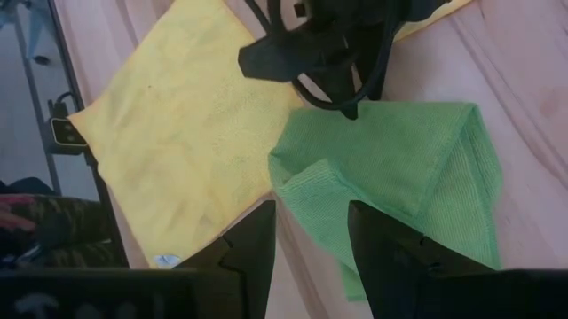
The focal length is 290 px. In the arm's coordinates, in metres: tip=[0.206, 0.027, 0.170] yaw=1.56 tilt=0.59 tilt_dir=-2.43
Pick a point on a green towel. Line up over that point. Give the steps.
Green towel: at (405, 159)
Where the gripper would land: (372, 193)
Offset right in the picture ≈ 0.030 m
Offset up in the picture ≈ 0.031 m
Picture right, in the arm's axes = (cos(yaw), sin(yaw)) = (cos(1.56), sin(1.56)) = (0.011, 1.000)
Picture up, in the arm's axes = (-sin(yaw), cos(yaw)) = (-1.000, 0.011)
Move = offset right * picture right + offset up * picture up = 0.030 * (0.011, 1.000) + 0.031 * (-1.000, 0.011) = (-0.031, 0.030) m
Goal = tip + move = (0.206, 0.027) + (-0.031, 0.030) = (0.175, 0.057) m
Length of the move = sqrt((-0.031)^2 + 0.030^2) = 0.043 m
Lined up already (within 0.02 m)? 0.043 >= 0.02, so no
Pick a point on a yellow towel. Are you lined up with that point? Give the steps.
Yellow towel: at (180, 128)
Where the gripper would land: (372, 193)
Offset right in the picture ≈ -0.237 m
Offset up in the picture ≈ 0.080 m
Picture right, in the arm's axes = (cos(yaw), sin(yaw)) = (cos(1.56), sin(1.56)) = (0.011, 1.000)
Picture up, in the arm's axes = (-sin(yaw), cos(yaw)) = (-1.000, 0.011)
Move = offset right * picture right + offset up * picture up = -0.237 * (0.011, 1.000) + 0.080 * (-1.000, 0.011) = (-0.083, -0.236) m
Goal = tip + move = (0.206, 0.027) + (-0.083, -0.236) = (0.123, -0.209) m
Length of the move = sqrt((-0.083)^2 + (-0.236)^2) = 0.250 m
Lined up (within 0.02 m)? 0.250 >= 0.02, so no
